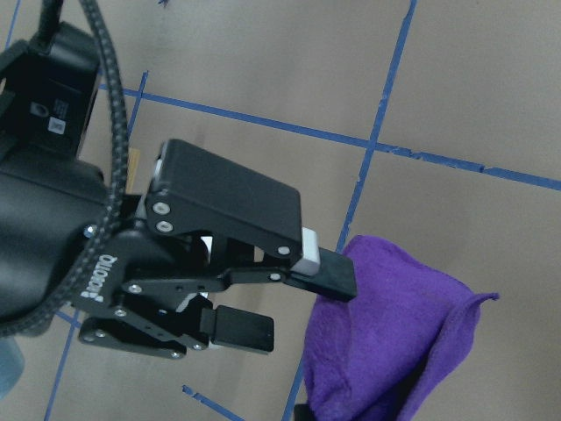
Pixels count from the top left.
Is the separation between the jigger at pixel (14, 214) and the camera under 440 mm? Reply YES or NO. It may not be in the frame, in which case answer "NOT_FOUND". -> NOT_FOUND
